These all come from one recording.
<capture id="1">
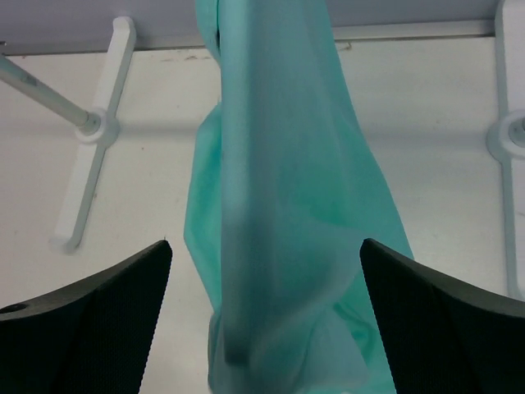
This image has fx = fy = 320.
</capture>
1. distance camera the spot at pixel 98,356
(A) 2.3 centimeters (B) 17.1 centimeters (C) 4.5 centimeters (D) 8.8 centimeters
(D)
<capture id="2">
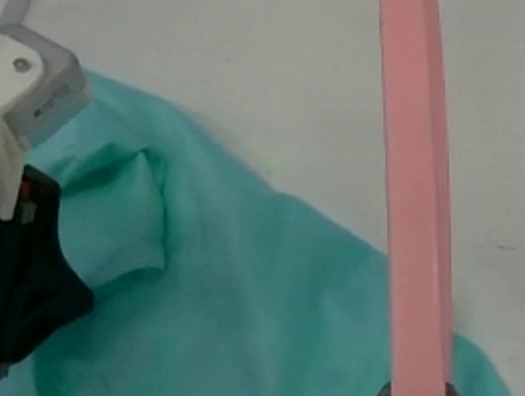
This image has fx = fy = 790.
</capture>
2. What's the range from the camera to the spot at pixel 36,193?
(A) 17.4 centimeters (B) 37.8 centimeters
(B)
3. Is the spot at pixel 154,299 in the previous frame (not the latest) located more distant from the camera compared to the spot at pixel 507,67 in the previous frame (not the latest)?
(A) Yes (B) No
(B)
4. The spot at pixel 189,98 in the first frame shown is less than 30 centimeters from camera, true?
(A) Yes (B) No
(B)
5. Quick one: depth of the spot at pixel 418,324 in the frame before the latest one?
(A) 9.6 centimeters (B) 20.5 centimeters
(A)
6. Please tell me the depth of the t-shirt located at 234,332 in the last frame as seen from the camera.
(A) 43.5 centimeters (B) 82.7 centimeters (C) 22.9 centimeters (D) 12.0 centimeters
(A)
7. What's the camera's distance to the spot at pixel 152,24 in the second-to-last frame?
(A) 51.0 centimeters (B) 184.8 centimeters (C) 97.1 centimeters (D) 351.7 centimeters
(A)
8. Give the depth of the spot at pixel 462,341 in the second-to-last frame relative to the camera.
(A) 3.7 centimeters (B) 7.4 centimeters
(B)
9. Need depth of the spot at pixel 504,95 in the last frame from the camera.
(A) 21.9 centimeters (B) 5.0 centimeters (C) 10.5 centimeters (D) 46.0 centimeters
(D)
